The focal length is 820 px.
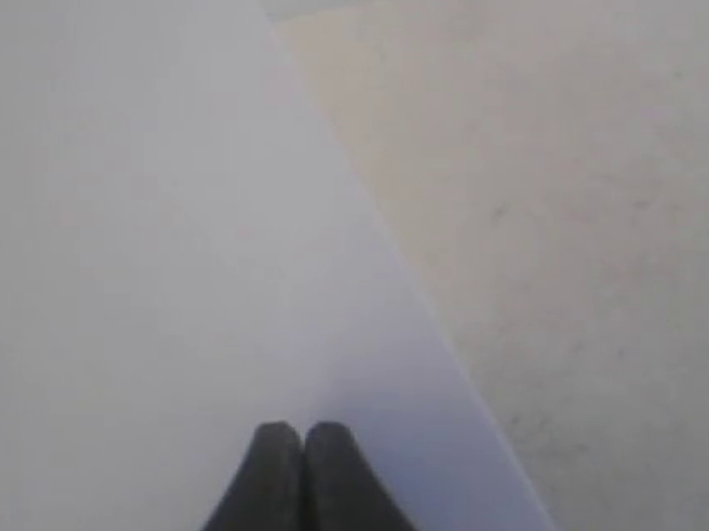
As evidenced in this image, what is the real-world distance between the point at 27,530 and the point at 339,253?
0.282ft

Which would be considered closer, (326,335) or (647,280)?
(647,280)

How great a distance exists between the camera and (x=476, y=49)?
0.110m

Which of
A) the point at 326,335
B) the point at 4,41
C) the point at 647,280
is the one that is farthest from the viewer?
the point at 4,41

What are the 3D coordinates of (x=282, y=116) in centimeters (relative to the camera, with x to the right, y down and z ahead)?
(-1.1, -2.3, 12.5)

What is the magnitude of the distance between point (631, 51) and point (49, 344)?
0.108m

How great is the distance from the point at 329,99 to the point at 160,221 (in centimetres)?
3.7

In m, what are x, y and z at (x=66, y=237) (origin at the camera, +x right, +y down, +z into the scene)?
(-0.052, -0.005, 0.146)

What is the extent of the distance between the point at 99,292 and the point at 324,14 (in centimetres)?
6.2

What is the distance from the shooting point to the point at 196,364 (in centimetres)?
13.5

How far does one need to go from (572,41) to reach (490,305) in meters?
0.035

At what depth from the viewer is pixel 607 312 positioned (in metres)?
0.103

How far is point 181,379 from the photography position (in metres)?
0.137

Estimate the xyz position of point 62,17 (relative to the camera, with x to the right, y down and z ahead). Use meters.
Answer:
(-0.052, -0.044, 0.144)

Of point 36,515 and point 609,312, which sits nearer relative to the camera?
point 609,312

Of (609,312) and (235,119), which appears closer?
(609,312)

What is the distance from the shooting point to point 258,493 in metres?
0.095

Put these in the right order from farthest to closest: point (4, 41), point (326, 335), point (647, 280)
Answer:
point (4, 41) → point (326, 335) → point (647, 280)

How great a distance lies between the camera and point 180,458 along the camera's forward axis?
0.137 meters

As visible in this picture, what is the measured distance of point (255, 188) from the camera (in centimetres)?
12.8

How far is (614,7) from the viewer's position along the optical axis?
103 millimetres

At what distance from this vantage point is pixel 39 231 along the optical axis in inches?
5.88
